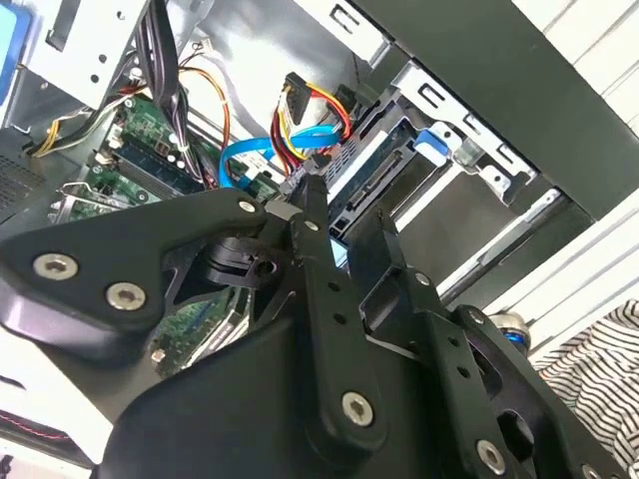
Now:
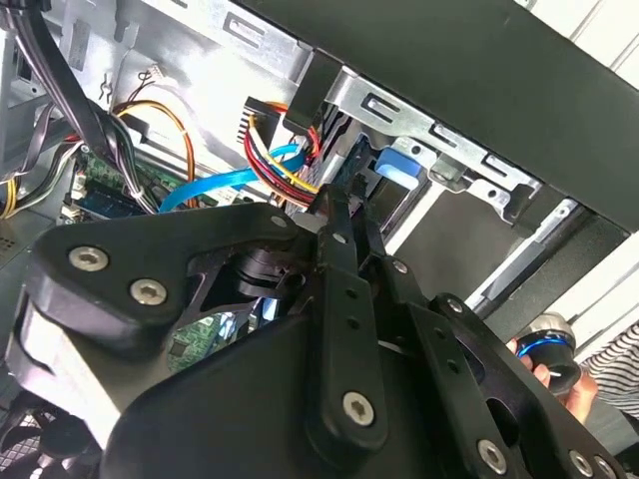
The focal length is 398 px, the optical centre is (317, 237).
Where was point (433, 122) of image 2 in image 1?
[467, 112]
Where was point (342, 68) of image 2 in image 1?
[409, 61]
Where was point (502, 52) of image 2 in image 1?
[527, 68]
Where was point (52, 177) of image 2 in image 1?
[89, 125]
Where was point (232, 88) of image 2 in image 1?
[269, 68]
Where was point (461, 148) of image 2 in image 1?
[483, 136]
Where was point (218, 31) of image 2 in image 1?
[325, 16]
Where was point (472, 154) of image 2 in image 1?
[491, 142]
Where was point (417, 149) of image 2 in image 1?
[448, 134]
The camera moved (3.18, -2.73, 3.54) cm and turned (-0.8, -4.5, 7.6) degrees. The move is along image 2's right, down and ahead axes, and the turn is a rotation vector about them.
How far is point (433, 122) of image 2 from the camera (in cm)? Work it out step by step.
In image 1: (467, 112)
Lens distortion: small
With the camera's turn undone = (467, 112) rotated by (0.8, 4.5, -7.6) degrees = (485, 80)
Shift in x = 485 − 433 = 52 px
Pixels from centre = 485 − 317 = 168 px
Depth = (focal length × move right − pixels from centre × move ahead) / shift = (398 × 3.18 − 168 × 3.54) / 52 = (1265.64 − 594.72) / 52 = 670.92 / 52 = 12.9 cm
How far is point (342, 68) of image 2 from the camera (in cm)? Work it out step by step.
In image 1: (409, 61)
Lens distortion: small
With the camera's turn undone = (409, 61) rotated by (0.8, 4.5, -7.6) degrees = (418, 38)
Shift in x = 418 − 342 = 76 px
Pixels from centre = 418 − 317 = 101 px
Depth = (focal length × move right − pixels from centre × move ahead) / shift = (398 × 3.18 − 101 × 3.54) / 76 = (1265.64 − 357.54) / 76 = 908.1 / 76 = 11.9 cm
